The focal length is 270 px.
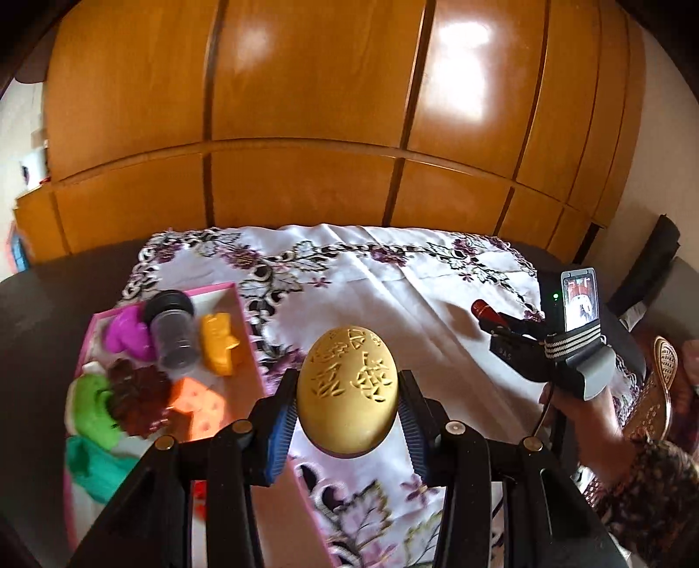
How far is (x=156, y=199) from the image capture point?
0.39m

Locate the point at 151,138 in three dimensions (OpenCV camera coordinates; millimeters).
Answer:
(-348, -297, 311)

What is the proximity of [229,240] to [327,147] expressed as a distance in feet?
0.82

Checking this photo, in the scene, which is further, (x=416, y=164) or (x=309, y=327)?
(x=416, y=164)

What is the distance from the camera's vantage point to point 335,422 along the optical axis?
8.9 cm

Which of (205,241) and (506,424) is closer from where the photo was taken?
(506,424)

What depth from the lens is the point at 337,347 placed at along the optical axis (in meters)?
0.11

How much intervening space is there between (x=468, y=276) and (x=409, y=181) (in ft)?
0.84

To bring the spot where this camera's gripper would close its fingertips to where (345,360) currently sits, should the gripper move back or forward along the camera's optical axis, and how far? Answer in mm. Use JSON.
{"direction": "back", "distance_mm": 27}

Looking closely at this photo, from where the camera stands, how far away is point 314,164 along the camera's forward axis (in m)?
0.46

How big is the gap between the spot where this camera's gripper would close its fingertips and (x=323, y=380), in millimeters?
34

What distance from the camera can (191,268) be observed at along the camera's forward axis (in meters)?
0.33

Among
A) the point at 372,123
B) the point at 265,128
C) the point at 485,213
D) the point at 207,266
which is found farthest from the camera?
the point at 485,213

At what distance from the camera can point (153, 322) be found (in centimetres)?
19.8

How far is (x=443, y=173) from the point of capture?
54.6 centimetres

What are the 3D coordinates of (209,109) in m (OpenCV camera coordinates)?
(-0.236, -0.336, 0.323)

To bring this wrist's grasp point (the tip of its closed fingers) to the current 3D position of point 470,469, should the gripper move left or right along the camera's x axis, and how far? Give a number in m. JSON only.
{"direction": "right", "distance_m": 0.032}

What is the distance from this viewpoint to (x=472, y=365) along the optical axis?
27.8 centimetres

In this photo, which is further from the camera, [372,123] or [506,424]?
[372,123]

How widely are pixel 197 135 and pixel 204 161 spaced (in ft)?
0.18

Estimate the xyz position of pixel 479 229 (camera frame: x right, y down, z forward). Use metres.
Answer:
(0.384, -0.222, 0.691)

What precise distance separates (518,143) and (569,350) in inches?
26.32

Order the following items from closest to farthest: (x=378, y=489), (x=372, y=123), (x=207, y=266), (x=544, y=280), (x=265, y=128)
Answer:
(x=378, y=489)
(x=544, y=280)
(x=207, y=266)
(x=265, y=128)
(x=372, y=123)

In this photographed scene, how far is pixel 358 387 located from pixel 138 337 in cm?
22.7

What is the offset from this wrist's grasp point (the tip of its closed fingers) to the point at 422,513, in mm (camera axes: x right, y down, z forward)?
(55, 118, 17)

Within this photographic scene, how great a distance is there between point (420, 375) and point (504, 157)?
2.139 ft

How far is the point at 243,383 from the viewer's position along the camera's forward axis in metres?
0.21
